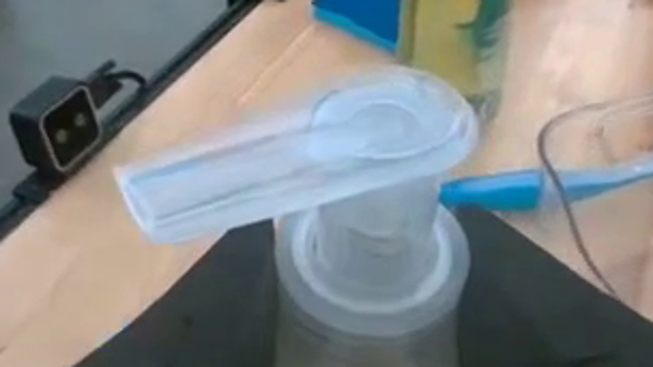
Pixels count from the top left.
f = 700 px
Say the depth of the spot at pixel (129, 357). Report lengths in centimetres.

6.3 centimetres

What's the depth of the spot at pixel (520, 282) in this frame, in centimetres?

8.1 centimetres

distance from camera to the spot at pixel (553, 232), in centimetres?

39.9 centimetres

If I'm looking through this camera, how far away is the spot at pixel (647, 65), in centimetres?

51.6 centimetres

For this image, is the camera closer to the spot at pixel (467, 185) or not, when compared with the spot at pixel (149, 9)? Answer yes or no.

yes

please estimate depth for the spot at pixel (181, 297)
Report lengths in centimetres.

7.5 centimetres

